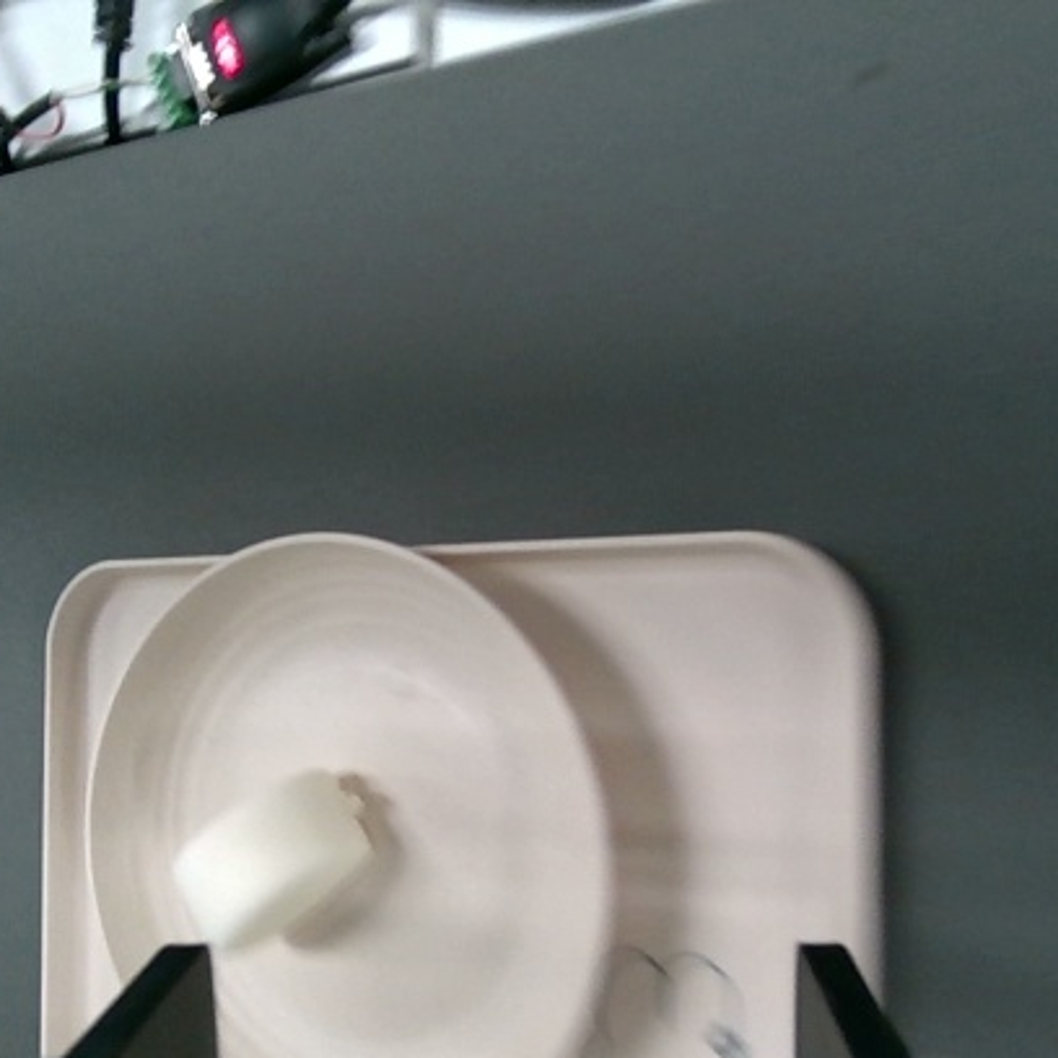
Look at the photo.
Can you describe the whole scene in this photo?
A pale round dish holding a whitish, blocky item rests on a beige tray with rounded corners, all on a dark grey surface. Black cables and a device with a glowing red light are at the top edge, and two dark gripper fingers show at the bottom.
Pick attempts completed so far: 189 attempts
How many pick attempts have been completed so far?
So far, 189 attempts have been completed.
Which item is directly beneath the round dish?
The round dish is sitting on a beige tray.
I'm about to grab the object @ (270, 864). How wide is it?
5.9 centimeters
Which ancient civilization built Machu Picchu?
Machu Picchu was built by the Inca.
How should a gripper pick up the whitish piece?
Grip its sides gently, without squeezing hard.
